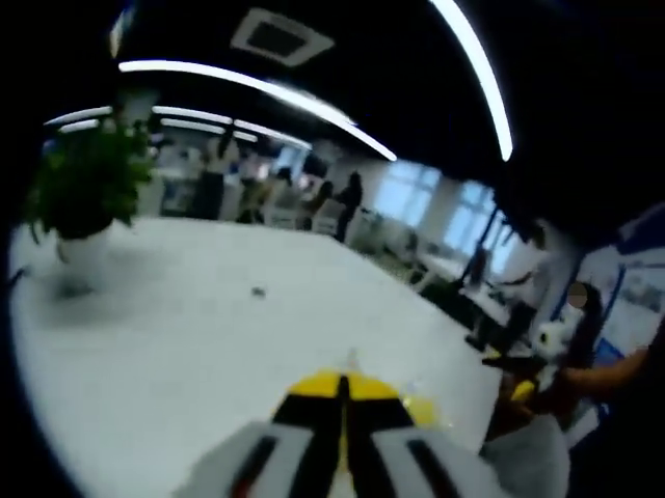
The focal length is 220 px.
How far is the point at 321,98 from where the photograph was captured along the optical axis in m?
3.145

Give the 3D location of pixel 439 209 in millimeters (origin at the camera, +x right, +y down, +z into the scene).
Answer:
(1948, -1265, 4061)

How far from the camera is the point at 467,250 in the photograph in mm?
3672

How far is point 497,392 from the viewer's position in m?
0.424

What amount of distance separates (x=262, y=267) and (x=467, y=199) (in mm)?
4291

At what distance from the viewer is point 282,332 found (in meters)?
0.416

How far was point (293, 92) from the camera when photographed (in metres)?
2.763

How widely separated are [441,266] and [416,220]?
2603 mm

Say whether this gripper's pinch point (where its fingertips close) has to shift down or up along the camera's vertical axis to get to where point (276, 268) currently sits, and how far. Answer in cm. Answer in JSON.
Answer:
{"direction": "up", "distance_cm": 5.8}

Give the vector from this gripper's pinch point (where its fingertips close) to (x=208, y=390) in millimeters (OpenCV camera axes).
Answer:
(-189, 119, 104)

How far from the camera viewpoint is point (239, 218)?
2.823 m

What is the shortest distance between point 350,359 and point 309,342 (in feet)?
0.298

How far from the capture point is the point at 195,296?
390 mm

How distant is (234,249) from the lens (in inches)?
26.28

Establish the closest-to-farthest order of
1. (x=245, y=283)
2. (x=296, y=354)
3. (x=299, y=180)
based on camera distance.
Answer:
1. (x=296, y=354)
2. (x=245, y=283)
3. (x=299, y=180)

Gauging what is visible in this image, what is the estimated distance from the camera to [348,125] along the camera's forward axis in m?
3.649

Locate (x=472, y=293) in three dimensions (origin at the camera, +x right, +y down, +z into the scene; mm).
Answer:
(607, 107, 903)

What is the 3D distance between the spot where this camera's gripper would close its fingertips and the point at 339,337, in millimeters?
362

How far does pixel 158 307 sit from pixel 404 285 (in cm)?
93.6

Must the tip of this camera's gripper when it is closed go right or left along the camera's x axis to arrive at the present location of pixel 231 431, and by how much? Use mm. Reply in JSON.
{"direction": "left", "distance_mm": 140}

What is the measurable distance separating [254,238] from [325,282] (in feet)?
1.242

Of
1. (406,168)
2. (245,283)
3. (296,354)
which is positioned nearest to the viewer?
(296,354)

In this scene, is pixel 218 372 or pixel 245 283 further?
pixel 245 283

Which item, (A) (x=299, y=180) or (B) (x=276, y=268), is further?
(A) (x=299, y=180)

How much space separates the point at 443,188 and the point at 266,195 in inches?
137.36

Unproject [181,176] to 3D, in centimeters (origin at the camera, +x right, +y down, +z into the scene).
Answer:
(-210.3, -121.0, 202.7)

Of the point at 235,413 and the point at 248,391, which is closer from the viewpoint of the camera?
the point at 235,413
